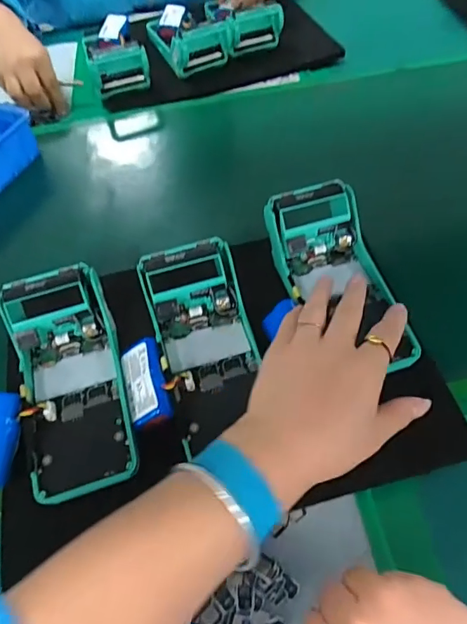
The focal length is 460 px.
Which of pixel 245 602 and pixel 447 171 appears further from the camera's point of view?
pixel 447 171

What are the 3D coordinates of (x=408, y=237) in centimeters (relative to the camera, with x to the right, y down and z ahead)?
(34.2, -14.4, 89.8)

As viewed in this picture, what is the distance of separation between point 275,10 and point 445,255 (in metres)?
0.516

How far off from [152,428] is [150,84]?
1.694ft

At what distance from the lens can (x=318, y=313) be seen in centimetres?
33.1

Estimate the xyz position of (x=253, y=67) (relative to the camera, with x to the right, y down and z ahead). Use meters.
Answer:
(0.029, -0.355, 0.669)

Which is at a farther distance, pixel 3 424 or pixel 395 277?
pixel 395 277

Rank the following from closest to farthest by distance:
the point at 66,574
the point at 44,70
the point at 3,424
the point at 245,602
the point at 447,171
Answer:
the point at 66,574
the point at 245,602
the point at 3,424
the point at 44,70
the point at 447,171

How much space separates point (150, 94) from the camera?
2.159 feet

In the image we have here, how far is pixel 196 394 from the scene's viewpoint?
0.355 m

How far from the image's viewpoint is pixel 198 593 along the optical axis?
22.6 centimetres

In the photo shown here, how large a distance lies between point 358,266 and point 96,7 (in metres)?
0.685

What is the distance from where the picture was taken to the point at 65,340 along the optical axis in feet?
1.245

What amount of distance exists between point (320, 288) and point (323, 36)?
1.718 feet

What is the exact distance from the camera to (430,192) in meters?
0.863

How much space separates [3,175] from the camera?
1.788 ft

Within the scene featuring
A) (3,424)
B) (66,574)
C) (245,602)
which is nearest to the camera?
(66,574)

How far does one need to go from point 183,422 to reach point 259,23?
0.576 m

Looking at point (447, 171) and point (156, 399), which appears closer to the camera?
point (156, 399)

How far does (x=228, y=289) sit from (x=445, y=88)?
2.166 ft

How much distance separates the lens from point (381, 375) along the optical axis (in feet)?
0.975

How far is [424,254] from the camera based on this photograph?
0.890 meters

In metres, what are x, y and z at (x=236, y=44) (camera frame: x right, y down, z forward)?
(0.004, -0.377, 0.649)
